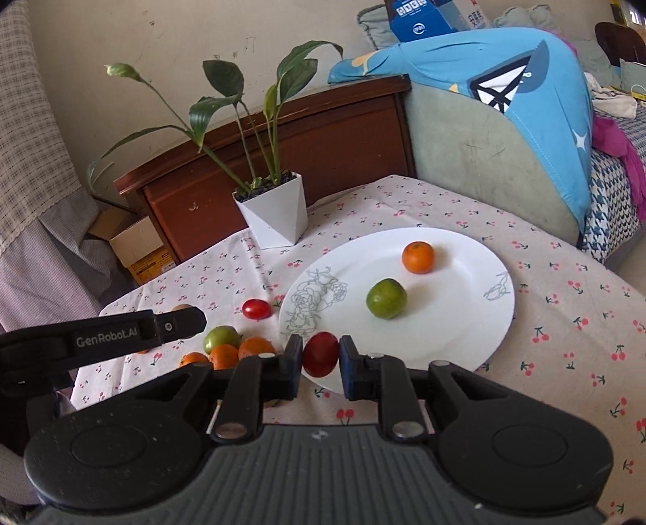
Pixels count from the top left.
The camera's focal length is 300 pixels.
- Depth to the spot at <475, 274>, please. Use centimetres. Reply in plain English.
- From where the picture was taken, the spot at <475, 274> is about 23.9 centimetres away.
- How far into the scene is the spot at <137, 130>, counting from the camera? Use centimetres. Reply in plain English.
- The z-distance from the camera to the spot at <137, 130> is 65.0 centimetres.
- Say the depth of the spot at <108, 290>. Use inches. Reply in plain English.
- The camera sees the spot at <108, 290> at a depth of 20.5 inches.
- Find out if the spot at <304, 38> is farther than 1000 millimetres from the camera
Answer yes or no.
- No
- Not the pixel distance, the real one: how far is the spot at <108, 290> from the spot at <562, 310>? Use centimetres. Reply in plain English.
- From the spot at <108, 290> to the spot at <562, 310> it is 72.3 centimetres.
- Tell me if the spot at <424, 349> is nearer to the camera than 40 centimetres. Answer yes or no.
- Yes
